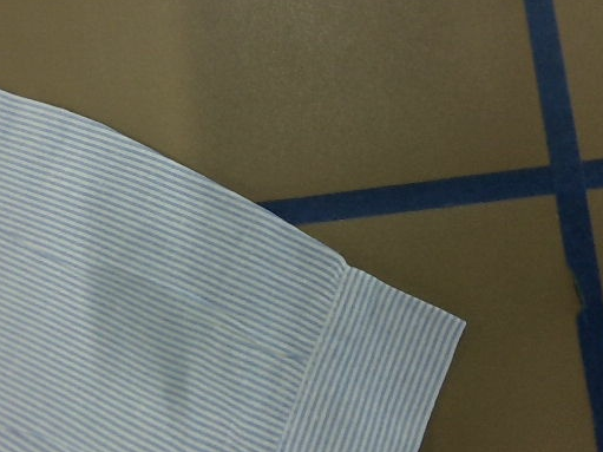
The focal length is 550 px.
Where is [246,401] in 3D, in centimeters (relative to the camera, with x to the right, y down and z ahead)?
(-1.9, 6.0, 18.8)

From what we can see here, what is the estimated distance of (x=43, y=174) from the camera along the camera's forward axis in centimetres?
20.1

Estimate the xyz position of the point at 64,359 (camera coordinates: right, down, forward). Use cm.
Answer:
(-8.6, 4.9, 19.6)

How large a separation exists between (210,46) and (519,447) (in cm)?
17.6

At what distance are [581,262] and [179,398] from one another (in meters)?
0.144

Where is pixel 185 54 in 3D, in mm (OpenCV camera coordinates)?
(-44, -64, 202)

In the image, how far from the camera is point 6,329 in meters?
0.199

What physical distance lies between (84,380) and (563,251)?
0.173 m

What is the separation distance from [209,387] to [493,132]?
5.23 inches

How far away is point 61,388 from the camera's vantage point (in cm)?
19.5

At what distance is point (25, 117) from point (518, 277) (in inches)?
7.46

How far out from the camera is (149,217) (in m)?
0.197

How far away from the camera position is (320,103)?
0.197 metres

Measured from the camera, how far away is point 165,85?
201mm

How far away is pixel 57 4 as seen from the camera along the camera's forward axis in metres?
0.206

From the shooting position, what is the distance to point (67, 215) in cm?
19.9

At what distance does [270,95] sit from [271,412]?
4.42 inches

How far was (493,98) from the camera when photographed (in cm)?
19.4
